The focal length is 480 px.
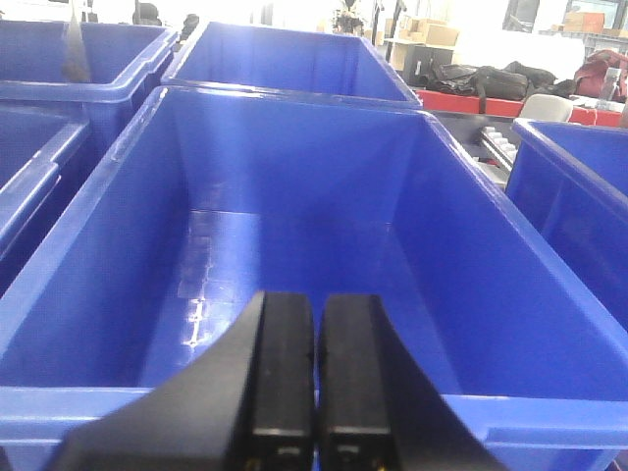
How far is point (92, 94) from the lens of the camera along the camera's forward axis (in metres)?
0.485

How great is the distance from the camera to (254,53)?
996 millimetres

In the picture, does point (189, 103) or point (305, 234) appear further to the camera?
point (305, 234)

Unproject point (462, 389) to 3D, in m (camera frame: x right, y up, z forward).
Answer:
(0.145, -0.157, 0.439)

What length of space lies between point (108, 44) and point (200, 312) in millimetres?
495

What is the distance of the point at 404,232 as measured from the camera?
62.8 centimetres

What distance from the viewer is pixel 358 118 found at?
613mm

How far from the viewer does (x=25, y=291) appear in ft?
0.865

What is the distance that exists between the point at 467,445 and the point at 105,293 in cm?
34.7

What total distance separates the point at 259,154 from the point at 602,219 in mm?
385

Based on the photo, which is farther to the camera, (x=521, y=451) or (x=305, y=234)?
(x=305, y=234)

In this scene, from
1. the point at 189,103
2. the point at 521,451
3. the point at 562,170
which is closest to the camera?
the point at 521,451

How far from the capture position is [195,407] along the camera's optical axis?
0.228 ft

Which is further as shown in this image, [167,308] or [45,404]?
[167,308]

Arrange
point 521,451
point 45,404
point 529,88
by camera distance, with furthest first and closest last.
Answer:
point 529,88 > point 521,451 > point 45,404

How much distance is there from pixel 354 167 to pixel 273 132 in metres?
0.117

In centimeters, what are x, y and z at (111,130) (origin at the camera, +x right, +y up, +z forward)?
(-19.6, 8.7, 50.3)

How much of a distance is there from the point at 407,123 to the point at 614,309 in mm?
305

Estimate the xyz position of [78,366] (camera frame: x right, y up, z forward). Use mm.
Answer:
(-146, -100, 320)

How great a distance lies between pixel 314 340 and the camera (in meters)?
0.100

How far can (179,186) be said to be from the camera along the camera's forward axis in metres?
0.610

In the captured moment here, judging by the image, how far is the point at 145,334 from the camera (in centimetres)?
45.6

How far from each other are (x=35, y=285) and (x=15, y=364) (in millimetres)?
46
